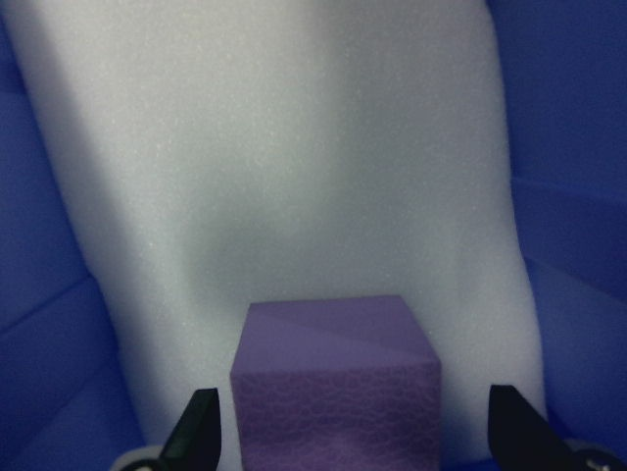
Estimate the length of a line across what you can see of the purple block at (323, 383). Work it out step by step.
Physical size ~ 6.2 cm
Opposite edges: (231, 383), (440, 383)
Size in the image = 440 - 231 = 209 px
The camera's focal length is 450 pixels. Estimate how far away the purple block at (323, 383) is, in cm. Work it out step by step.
Depth = focal length * physical size / size in the image = 450 * 6.2 / 209 = 13.3 cm
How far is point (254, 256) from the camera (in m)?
0.180
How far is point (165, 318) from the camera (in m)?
0.184
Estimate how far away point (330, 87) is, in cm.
16.9
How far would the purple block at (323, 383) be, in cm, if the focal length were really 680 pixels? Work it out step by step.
Depth = focal length * physical size / size in the image = 680 * 6.2 / 209 = 20.2 cm
